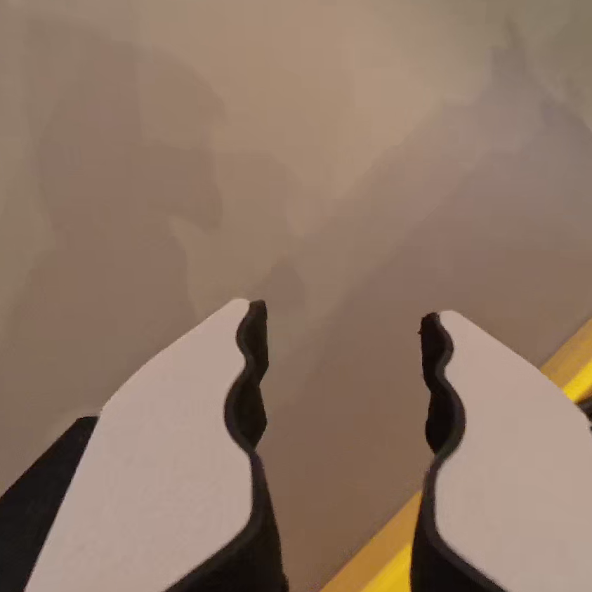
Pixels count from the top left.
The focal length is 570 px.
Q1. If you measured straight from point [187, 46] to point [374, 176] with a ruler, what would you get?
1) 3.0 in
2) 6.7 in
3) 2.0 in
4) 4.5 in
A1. 4

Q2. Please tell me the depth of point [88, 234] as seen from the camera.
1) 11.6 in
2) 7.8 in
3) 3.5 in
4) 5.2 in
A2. 1

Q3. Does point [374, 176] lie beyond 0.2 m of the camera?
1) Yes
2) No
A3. 1

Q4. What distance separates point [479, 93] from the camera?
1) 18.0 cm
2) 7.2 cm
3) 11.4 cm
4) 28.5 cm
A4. 4

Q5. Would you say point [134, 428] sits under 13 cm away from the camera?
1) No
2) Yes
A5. 2

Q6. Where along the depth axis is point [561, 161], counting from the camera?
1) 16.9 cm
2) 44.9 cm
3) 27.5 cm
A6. 3

